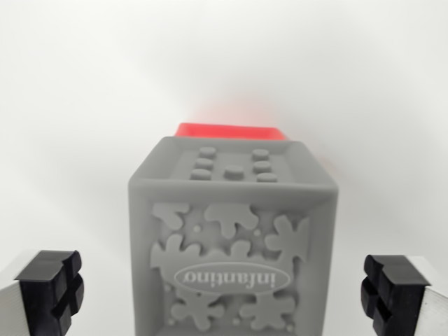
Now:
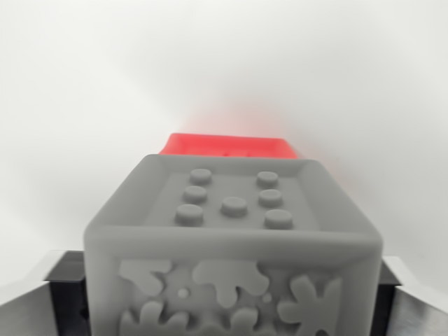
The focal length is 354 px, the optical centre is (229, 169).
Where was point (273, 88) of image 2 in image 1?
[267, 84]
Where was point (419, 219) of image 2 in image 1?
[393, 197]
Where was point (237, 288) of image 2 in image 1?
[236, 224]
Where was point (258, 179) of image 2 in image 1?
[253, 155]
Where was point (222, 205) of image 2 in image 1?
[225, 170]
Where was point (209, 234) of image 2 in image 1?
[216, 184]
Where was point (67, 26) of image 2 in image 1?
[93, 31]
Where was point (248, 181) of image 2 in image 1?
[245, 156]
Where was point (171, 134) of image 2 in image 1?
[180, 124]
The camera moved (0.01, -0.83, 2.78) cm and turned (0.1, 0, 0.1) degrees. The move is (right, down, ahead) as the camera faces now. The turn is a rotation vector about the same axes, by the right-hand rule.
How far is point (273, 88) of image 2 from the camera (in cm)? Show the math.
Match in image 1: (267, 84)
Lens distortion: small
With the camera's turn undone = (267, 84) rotated by (-0.1, 0, -0.1) degrees = (267, 85)
Disparity in x = 267 - 273 = -6 px, too small to triangulate
Depth by eye ≈ 15.9 cm
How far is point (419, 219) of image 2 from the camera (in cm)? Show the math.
Match in image 1: (393, 197)
Lens distortion: small
With the camera's turn undone = (393, 197) rotated by (-0.1, 0, -0.1) degrees = (393, 197)
Disparity in x = 393 - 419 = -26 px
Pixels from centre = 393 - 229 = 164 px
Depth = (focal length × move right - pixels from centre × move ahead) / disparity = (354 × 0.01 - 164 × 2.78) / (-26) = (3.54 - 455.92) / (-26) = -452.38 / (-26) = 17.4 cm
